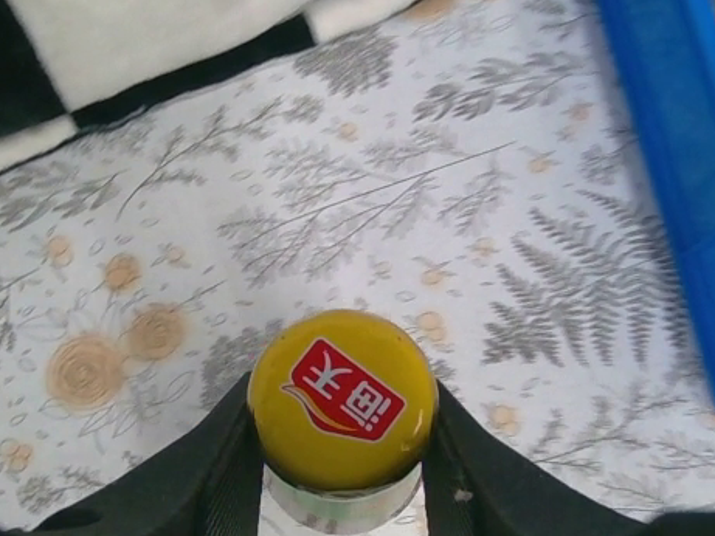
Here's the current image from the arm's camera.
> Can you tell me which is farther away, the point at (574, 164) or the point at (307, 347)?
point at (574, 164)
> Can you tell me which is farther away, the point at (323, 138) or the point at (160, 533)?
point at (323, 138)
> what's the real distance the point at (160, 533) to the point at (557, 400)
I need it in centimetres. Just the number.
29.8
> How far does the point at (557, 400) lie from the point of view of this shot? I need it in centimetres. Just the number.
33.4
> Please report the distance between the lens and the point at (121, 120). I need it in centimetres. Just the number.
37.2
